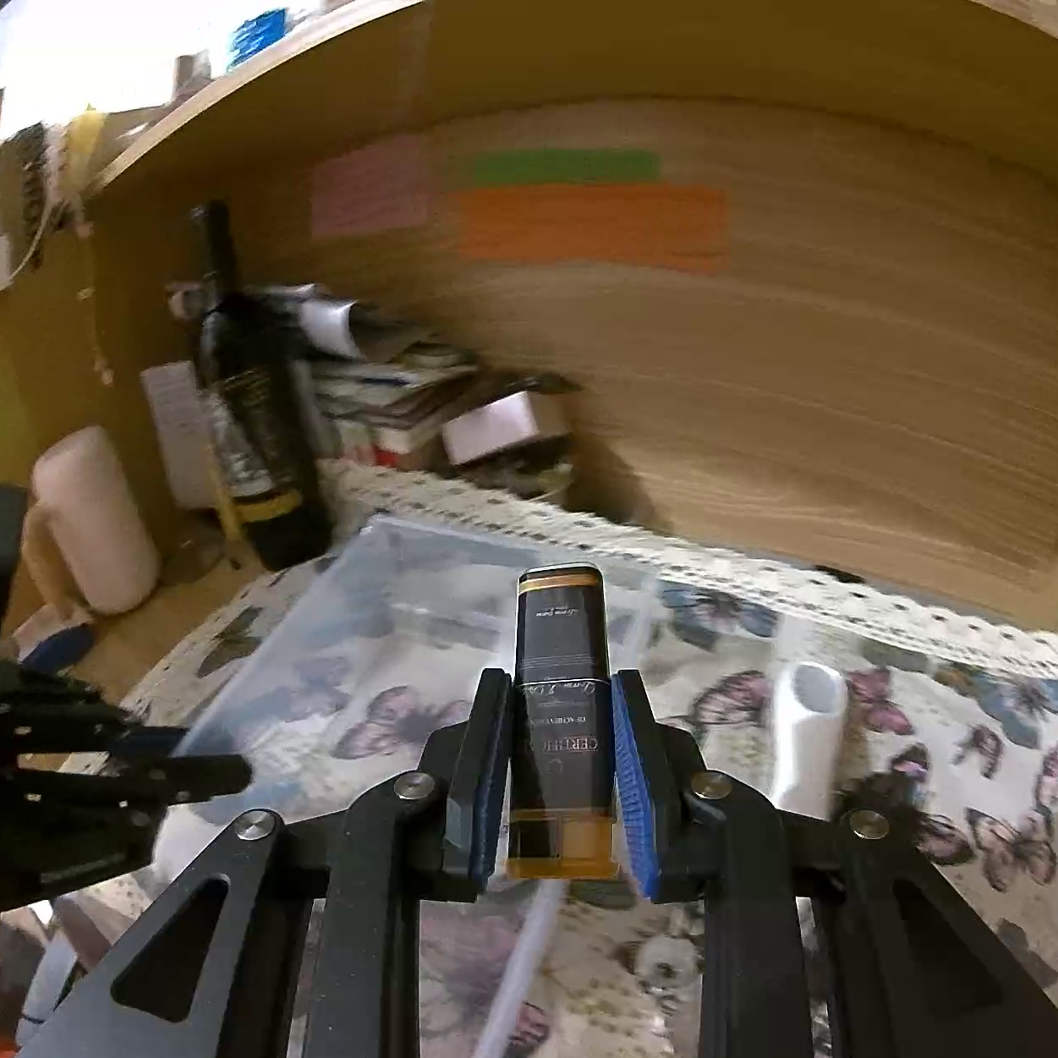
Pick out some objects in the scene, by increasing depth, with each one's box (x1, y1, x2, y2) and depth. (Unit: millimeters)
white cylindrical tube: [770, 662, 847, 820], 235 mm
orange sticky note: [456, 184, 726, 272], 294 mm
green sticky note: [452, 148, 661, 189], 302 mm
dark wine bottle: [194, 201, 331, 571], 329 mm
pink sticky note: [311, 134, 430, 239], 349 mm
paper stack: [310, 343, 488, 469], 354 mm
small white box: [441, 391, 569, 465], 355 mm
small white box: [140, 360, 217, 510], 384 mm

